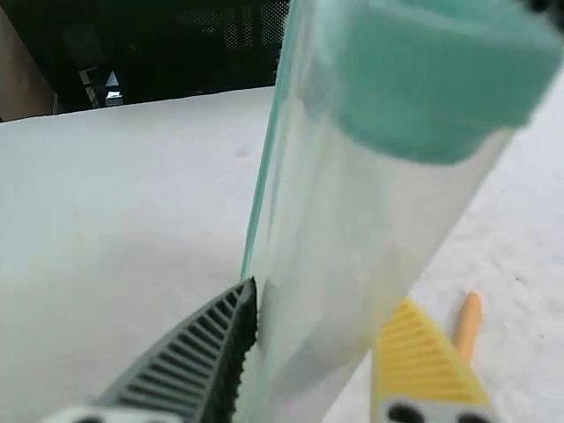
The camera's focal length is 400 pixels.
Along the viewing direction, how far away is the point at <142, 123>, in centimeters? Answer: About 41.7 centimeters
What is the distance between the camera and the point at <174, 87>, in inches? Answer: About 23.4 inches
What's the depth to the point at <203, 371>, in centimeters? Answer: About 8.8 centimeters
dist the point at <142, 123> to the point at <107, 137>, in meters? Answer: About 0.038 meters
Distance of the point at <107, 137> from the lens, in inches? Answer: About 15.7 inches
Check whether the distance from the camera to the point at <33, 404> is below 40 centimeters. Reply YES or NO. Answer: YES
